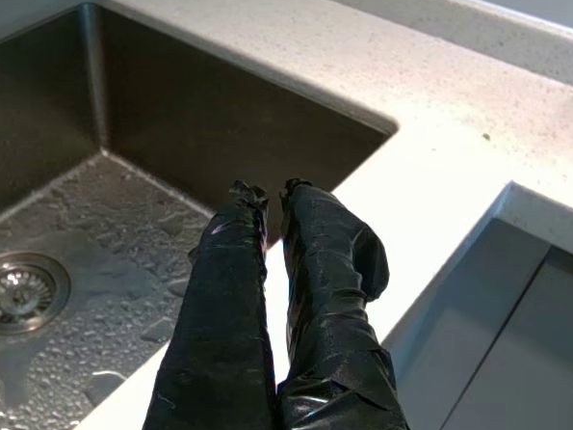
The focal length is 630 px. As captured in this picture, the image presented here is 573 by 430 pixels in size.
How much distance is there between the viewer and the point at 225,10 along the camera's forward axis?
0.687 meters

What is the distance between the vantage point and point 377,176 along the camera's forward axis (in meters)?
0.508

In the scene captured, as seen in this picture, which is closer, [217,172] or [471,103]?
[471,103]

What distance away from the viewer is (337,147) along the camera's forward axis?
24.04 inches

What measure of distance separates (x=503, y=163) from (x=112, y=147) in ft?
1.546

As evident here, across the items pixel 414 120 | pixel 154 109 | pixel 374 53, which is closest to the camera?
pixel 414 120

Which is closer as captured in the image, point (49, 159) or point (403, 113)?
point (403, 113)

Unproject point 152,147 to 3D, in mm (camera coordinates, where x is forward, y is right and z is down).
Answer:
(759, -160, -81)

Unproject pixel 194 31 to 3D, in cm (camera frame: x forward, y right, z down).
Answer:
(65.3, -9.4, -18.5)

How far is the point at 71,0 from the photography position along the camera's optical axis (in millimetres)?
683

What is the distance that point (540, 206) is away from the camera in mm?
521

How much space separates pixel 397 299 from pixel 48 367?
348 mm

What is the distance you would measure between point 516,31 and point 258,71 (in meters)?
0.243

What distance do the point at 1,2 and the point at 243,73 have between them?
276mm

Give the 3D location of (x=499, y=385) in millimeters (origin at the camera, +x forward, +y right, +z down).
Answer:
(666, 216, 174)

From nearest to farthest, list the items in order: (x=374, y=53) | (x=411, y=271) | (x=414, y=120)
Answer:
(x=411, y=271), (x=414, y=120), (x=374, y=53)

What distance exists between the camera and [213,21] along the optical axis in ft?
2.191

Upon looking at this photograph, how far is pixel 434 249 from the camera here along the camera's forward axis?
455mm

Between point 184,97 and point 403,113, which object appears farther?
point 184,97

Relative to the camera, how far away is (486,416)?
700 mm

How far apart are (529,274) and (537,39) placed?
8.77 inches

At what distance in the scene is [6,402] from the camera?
0.542m

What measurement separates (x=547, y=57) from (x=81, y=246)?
1.652 feet
